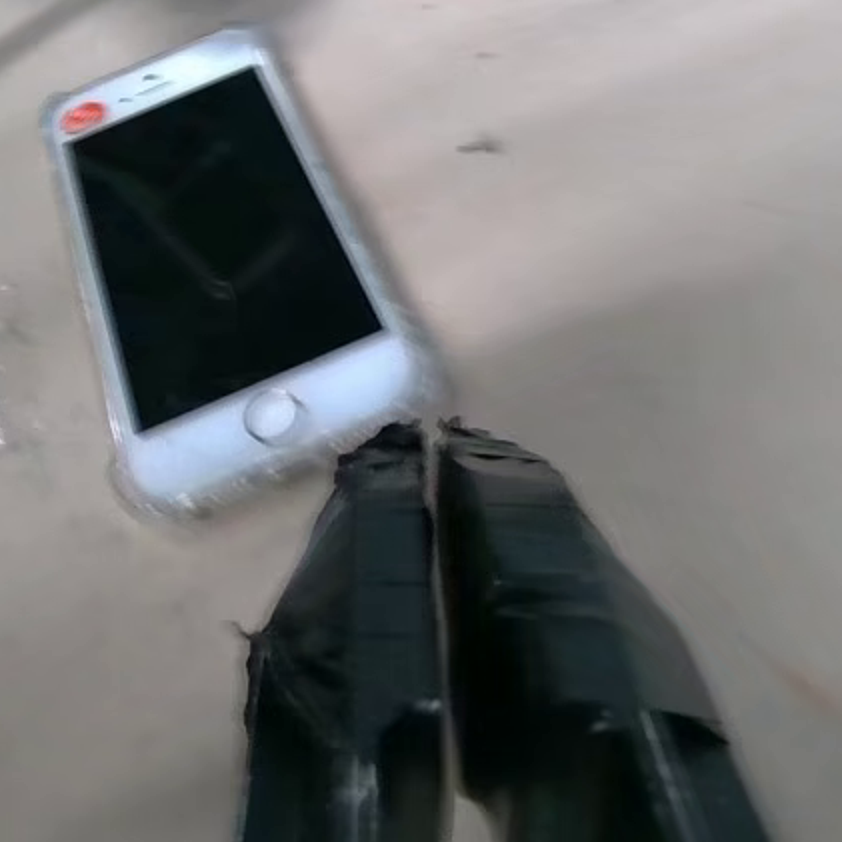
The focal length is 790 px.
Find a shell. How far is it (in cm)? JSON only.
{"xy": [129, 487], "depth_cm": 14.7}
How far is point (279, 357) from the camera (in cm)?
15.1
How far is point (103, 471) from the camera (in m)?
0.150
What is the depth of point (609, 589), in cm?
6.5
